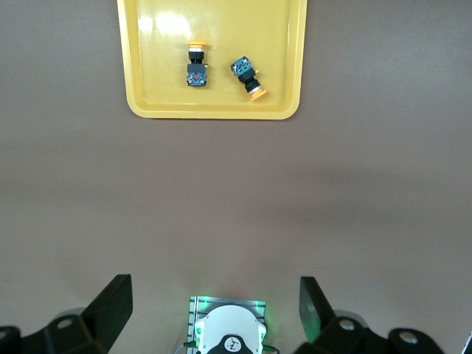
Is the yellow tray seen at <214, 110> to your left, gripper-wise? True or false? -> True.
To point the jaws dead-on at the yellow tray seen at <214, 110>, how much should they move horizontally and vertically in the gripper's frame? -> 3 cm to the left; 15 cm up.
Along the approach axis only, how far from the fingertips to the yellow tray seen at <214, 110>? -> 42 cm.
